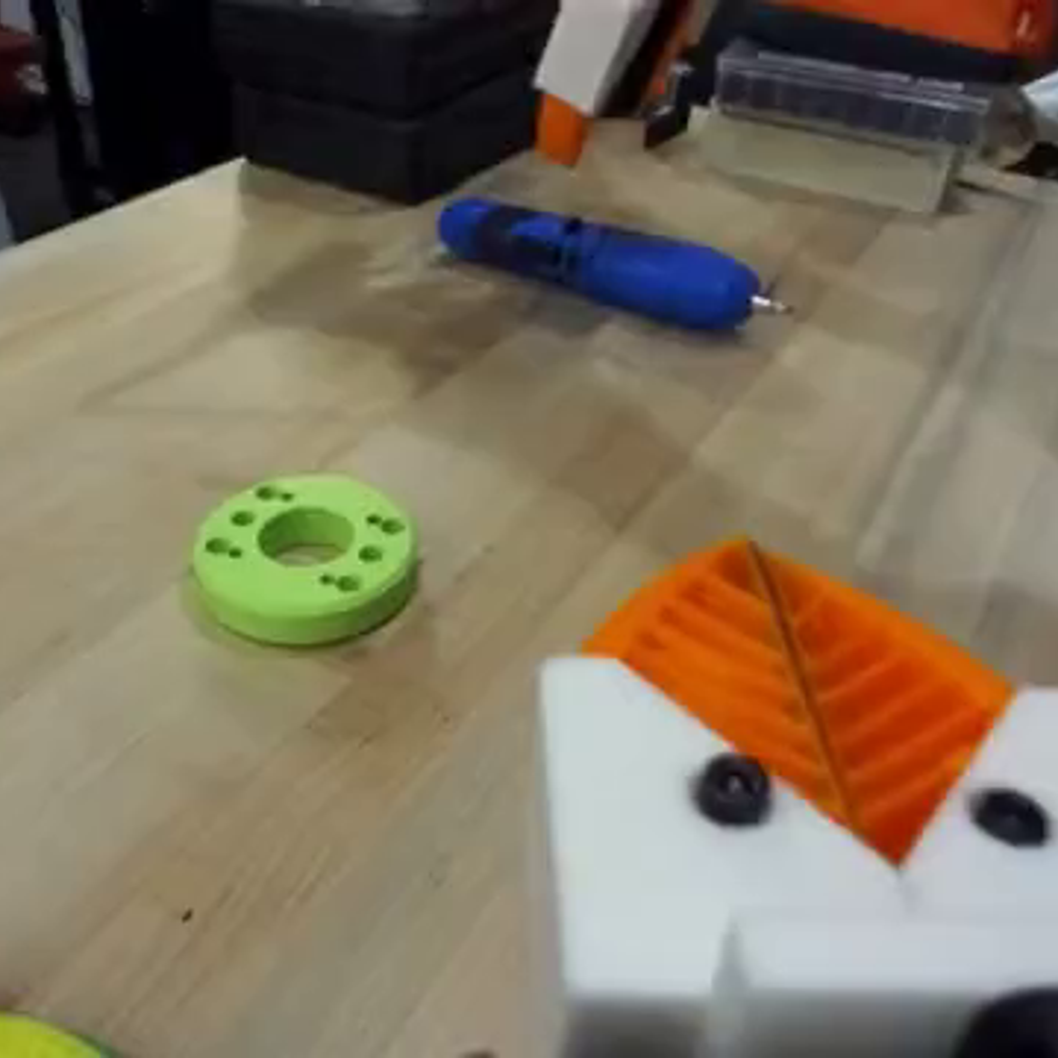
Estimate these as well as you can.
[request] How about the blue screwdriver at x=659, y=277, does it exceed 9.1cm across? True or false?
[reply] false
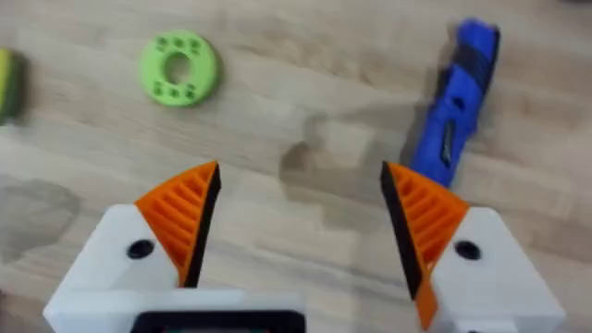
[request] How about the round lime-green disc at x=181, y=93, does it exceed 4cm across? True or false?
[reply] true
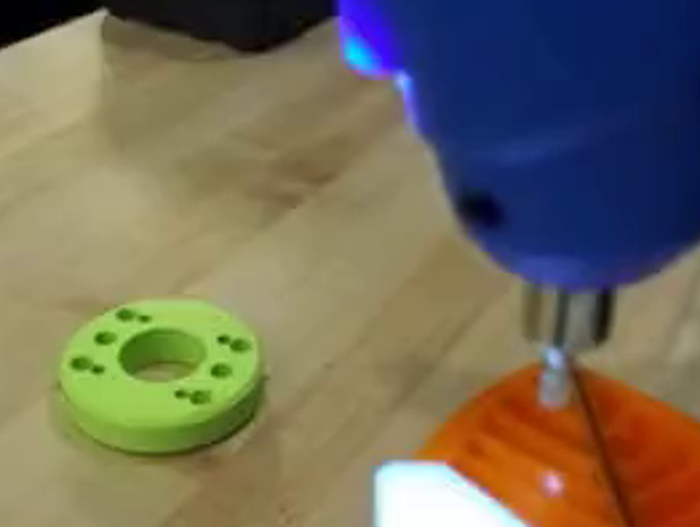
[request] How about the lime-green disc at x=158, y=375, does it exceed 4cm across? True or false?
[reply] true
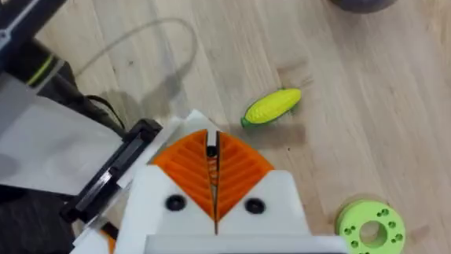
[request] How about the yellow-green vegetable at x=271, y=107, does it exceed 2.2cm across? True or false?
[reply] true
